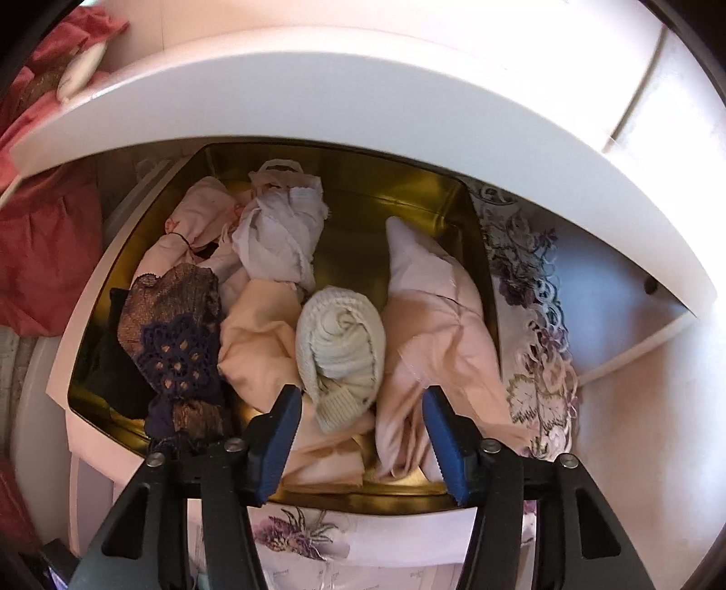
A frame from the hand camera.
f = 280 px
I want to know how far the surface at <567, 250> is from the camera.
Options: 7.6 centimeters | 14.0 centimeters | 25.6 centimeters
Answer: 25.6 centimeters
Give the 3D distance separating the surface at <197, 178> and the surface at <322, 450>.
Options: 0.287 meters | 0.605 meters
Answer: 0.287 meters
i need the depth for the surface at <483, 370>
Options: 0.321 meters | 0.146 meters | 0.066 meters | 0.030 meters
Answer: 0.146 meters
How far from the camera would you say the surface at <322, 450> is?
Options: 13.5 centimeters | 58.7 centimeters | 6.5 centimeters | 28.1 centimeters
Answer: 13.5 centimeters
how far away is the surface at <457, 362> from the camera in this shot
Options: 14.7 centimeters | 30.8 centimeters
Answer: 14.7 centimeters
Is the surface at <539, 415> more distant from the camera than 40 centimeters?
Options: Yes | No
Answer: No
